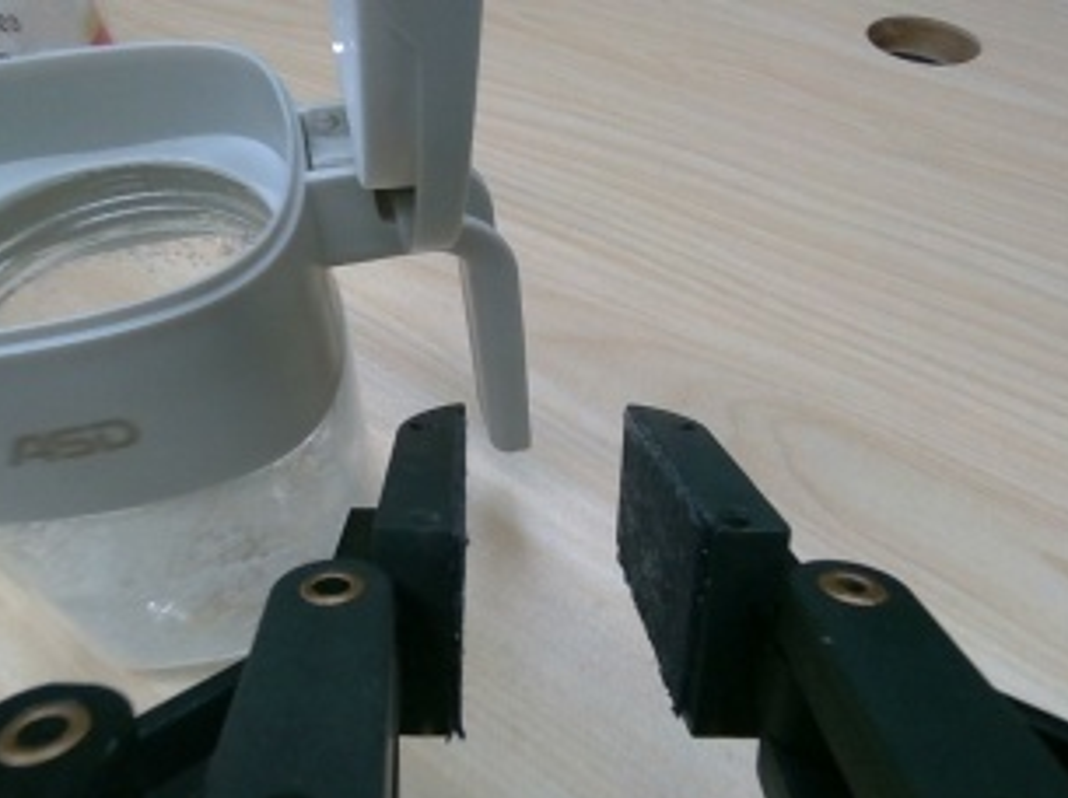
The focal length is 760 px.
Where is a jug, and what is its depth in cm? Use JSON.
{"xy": [127, 435], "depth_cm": 10.3}
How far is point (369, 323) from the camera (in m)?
0.238
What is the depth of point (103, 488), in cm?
11.0
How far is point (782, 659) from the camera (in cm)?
7.4
